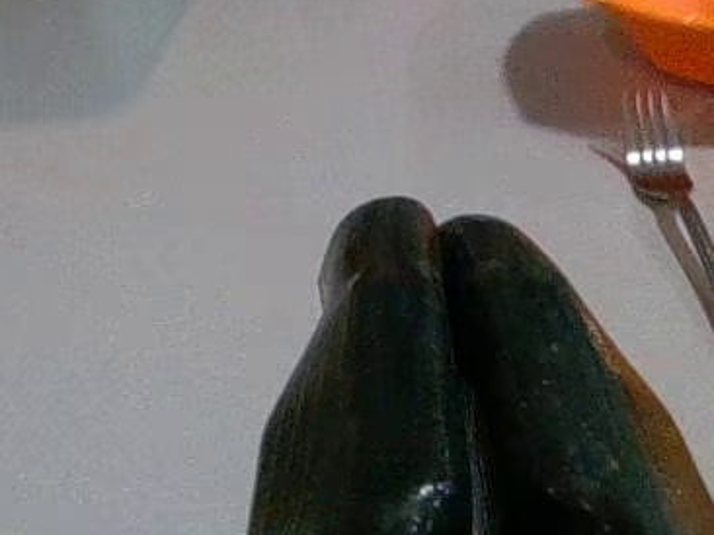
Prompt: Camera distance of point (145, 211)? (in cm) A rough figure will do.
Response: 36

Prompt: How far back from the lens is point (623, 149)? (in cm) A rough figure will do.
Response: 34

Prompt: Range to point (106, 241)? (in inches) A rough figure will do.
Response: 14

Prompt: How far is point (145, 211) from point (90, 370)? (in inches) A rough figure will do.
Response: 4

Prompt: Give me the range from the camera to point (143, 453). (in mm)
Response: 254

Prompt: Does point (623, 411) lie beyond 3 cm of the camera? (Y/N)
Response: Y.

